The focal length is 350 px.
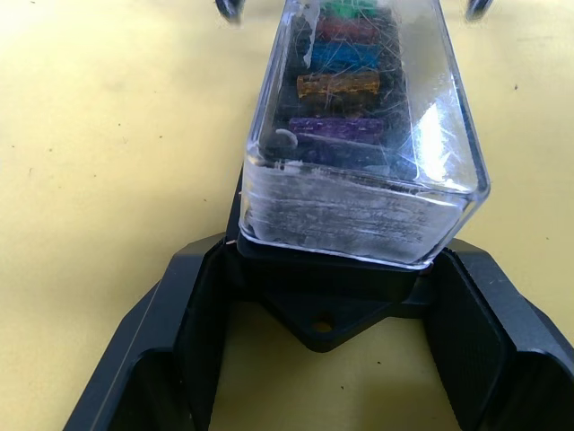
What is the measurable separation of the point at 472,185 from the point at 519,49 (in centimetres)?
14.4

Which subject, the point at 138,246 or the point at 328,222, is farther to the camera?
the point at 138,246

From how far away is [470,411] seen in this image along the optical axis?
0.067 metres

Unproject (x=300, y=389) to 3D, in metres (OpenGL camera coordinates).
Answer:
(0.003, -0.040, -0.080)

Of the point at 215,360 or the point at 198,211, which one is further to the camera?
the point at 198,211

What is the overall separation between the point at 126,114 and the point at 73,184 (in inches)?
1.47

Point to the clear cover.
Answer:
[358,206]

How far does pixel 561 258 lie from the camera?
3.88 inches

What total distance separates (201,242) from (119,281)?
0.107ft

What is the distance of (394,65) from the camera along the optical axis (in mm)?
85

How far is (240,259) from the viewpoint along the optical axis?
7.5 centimetres

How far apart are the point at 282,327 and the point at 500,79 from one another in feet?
0.458

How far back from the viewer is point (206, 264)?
0.239 ft

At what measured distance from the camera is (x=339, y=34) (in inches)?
3.59

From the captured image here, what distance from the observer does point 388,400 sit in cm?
7.8

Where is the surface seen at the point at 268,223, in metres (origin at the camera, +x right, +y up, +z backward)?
(-0.003, -0.002, -0.068)

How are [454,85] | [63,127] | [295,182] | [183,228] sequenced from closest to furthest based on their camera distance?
[295,182]
[454,85]
[183,228]
[63,127]

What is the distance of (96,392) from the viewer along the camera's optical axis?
0.178 ft
